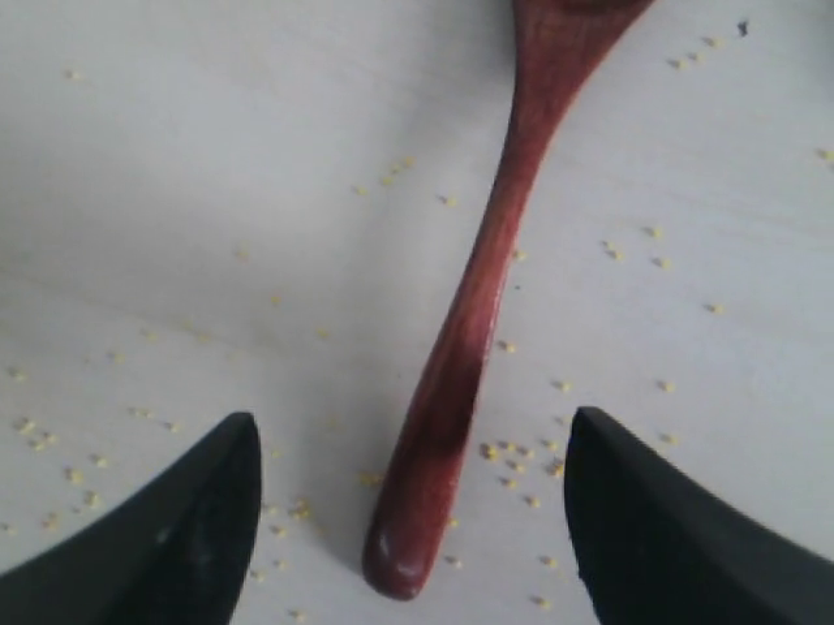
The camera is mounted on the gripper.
Input: How far in front of the tool tip does the wooden spoon sit along the approach axis, ignoring sideways offset? Use cm.
Output: 4.6
Input: Horizontally speaking, is the wooden spoon right of the tool tip? Answer yes or no.
Output: Yes
Input: To center the gripper's aim on the wooden spoon, which vertical direction in the camera picture?
Output: up
